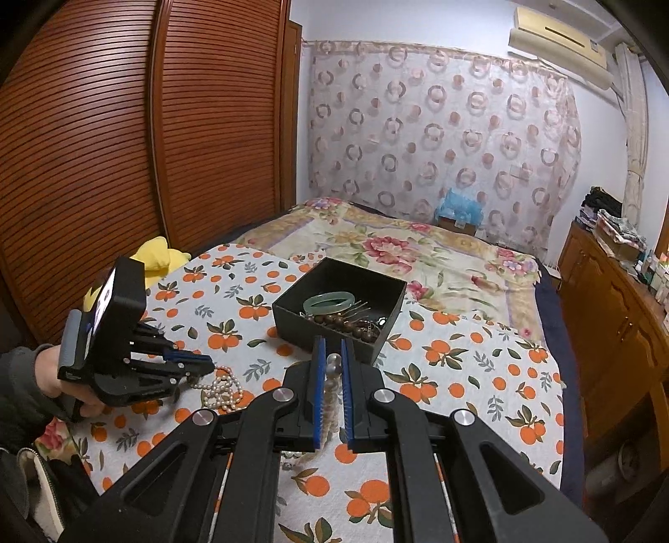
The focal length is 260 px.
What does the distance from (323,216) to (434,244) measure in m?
0.609

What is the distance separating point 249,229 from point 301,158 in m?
1.426

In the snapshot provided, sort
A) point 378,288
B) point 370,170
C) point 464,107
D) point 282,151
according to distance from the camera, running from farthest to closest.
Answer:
point 370,170 → point 464,107 → point 282,151 → point 378,288

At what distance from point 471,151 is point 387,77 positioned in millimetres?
889

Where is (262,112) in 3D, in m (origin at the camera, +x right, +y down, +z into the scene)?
(-0.355, -0.844, 1.053)

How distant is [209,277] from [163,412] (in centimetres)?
26.8

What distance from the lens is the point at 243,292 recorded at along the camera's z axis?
1.310 ft

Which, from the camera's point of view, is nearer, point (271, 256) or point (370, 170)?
point (271, 256)

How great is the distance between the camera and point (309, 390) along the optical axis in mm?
84

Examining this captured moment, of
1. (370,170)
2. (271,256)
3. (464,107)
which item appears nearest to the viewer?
(271,256)

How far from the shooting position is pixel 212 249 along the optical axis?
51.3 centimetres

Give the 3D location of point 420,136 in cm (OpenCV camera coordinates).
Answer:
(67.5, -113.1, 170.1)

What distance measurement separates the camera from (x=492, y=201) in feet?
5.467

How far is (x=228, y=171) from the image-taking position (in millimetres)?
1025

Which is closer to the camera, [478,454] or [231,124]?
[478,454]

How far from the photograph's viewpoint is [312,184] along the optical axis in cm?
234.6

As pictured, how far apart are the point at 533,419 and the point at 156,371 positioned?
1.397 ft

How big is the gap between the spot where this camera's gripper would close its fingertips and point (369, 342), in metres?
0.170

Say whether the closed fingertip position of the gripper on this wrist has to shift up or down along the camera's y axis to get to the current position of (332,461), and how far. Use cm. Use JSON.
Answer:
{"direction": "down", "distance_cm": 13.2}

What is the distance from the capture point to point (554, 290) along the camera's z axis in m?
0.923

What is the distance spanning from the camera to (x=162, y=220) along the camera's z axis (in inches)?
32.42

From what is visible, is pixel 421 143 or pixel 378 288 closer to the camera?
pixel 378 288

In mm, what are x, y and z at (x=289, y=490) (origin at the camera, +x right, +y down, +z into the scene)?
(-39, 186, 171)

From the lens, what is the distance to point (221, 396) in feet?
0.811

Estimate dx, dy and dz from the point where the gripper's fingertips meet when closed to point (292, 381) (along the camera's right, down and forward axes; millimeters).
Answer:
(-16, 1, -39)

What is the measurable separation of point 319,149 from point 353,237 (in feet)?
4.424

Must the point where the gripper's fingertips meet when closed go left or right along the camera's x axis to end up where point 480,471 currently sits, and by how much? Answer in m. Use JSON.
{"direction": "right", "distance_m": 0.035}
